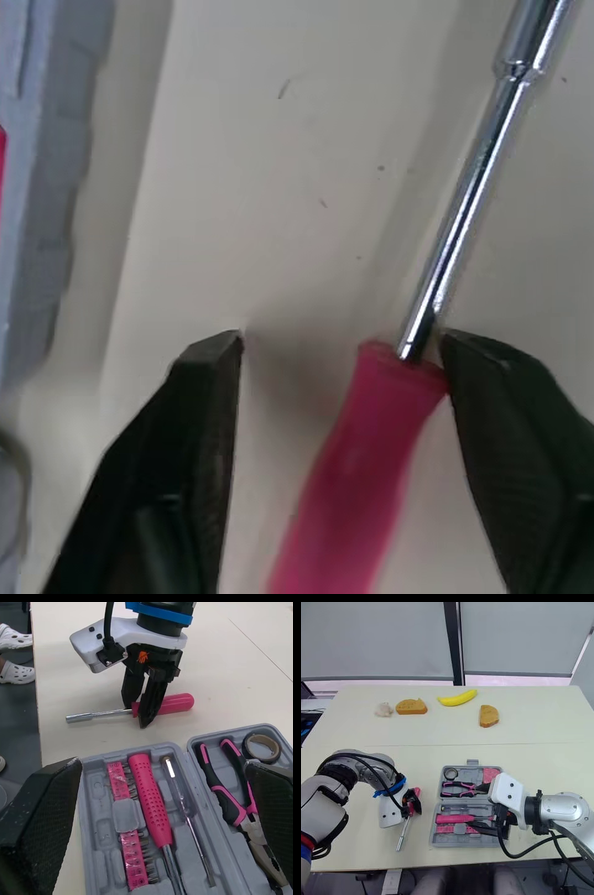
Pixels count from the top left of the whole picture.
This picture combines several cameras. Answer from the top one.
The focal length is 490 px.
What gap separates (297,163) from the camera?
3.78 inches

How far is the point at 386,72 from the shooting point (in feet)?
0.30

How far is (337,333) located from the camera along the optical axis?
3.95 inches

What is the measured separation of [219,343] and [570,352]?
69 millimetres

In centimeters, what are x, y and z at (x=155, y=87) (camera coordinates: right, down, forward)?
(-2.8, -4.1, 9.4)

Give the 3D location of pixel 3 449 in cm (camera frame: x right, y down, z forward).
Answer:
(-6.8, 3.5, 11.2)

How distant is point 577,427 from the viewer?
0.07m

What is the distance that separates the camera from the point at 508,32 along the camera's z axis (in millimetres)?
85

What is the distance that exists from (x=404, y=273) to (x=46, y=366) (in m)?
0.08

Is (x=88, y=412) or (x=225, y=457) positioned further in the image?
(x=88, y=412)

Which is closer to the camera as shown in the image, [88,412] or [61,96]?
[61,96]

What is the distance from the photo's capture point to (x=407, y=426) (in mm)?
97

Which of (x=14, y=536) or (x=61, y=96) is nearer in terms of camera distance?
(x=61, y=96)

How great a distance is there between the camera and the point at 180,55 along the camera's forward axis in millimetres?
93

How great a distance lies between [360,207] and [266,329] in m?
0.03

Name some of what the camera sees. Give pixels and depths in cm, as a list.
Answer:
- screwdriver (360, 445): 9.9 cm

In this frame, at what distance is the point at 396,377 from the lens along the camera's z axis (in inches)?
3.73
